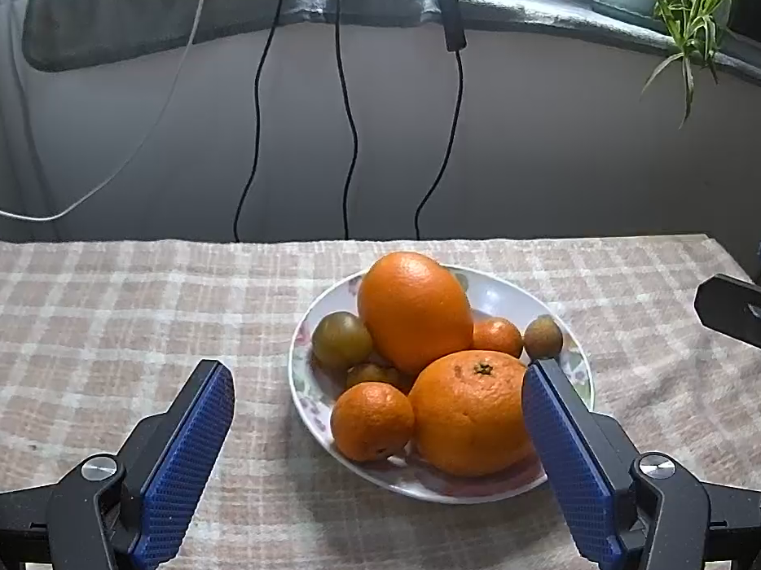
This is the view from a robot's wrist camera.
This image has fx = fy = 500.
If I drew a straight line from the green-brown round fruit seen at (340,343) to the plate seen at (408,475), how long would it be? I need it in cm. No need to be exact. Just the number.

8

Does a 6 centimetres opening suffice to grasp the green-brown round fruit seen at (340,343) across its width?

yes

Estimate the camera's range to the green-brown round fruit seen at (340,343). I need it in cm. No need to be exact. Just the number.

27

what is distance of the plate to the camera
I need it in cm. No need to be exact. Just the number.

22

